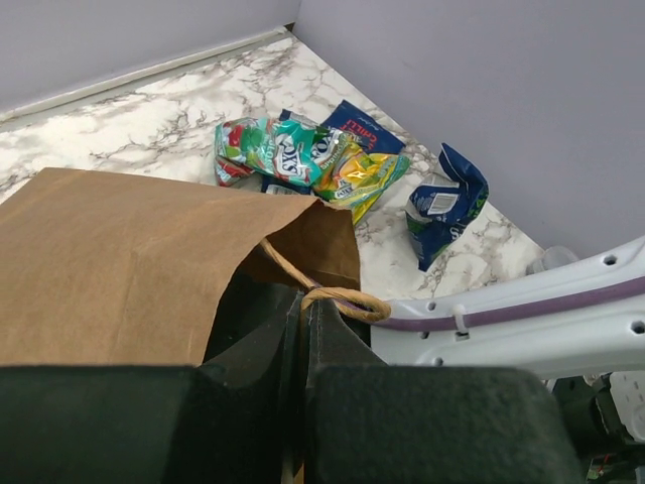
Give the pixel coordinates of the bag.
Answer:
(121, 262)

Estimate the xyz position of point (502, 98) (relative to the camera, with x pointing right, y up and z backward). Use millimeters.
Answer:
(279, 236, -621)

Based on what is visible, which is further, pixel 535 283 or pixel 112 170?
pixel 112 170

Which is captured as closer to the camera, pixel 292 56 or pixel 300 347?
pixel 300 347

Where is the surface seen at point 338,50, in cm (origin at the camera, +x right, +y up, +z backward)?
(2.3, 38.3, -76.7)

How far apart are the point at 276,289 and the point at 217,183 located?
35.7 centimetres

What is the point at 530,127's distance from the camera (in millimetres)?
615

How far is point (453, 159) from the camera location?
0.487 metres

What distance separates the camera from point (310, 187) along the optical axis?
0.538 meters

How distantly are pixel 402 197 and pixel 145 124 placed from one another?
1.288 feet

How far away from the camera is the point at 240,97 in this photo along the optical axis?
2.074 feet

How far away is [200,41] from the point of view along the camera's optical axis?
25.95 inches

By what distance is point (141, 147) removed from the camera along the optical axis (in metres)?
0.526

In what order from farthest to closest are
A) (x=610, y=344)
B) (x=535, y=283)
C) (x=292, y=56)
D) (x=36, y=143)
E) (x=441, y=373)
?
(x=292, y=56), (x=36, y=143), (x=535, y=283), (x=610, y=344), (x=441, y=373)

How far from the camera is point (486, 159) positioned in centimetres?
68.9

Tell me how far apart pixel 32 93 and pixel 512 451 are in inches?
26.05

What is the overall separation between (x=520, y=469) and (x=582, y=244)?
75.6cm

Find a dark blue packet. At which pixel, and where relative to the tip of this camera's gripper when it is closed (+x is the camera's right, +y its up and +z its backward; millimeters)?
[443, 207], offset (153, 68, -341)

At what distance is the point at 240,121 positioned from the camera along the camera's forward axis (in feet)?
1.732
